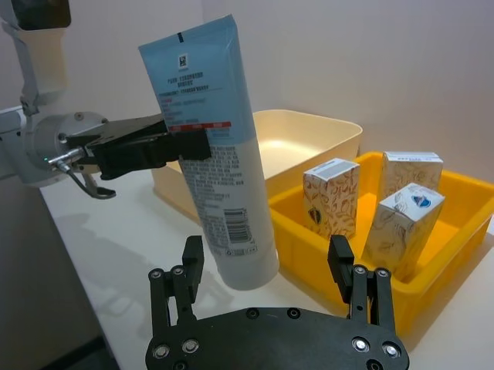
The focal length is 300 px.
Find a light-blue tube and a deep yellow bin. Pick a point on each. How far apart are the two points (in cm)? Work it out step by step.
Light-blue tube: at (194, 68), depth ~ 16.5 cm
Deep yellow bin: at (464, 207), depth ~ 38.2 cm
Offset in the image plane ~ 31.8 cm
Depth offset = 38.2 - 16.5 = 21.7 cm
Straight-line distance = sqrt(offset in the image plane**2 + depth offset**2) = sqrt(31.8**2 + 21.7**2) = 38.5 cm
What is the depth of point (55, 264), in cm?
81.6
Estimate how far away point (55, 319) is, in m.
0.873
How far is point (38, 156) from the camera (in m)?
0.283
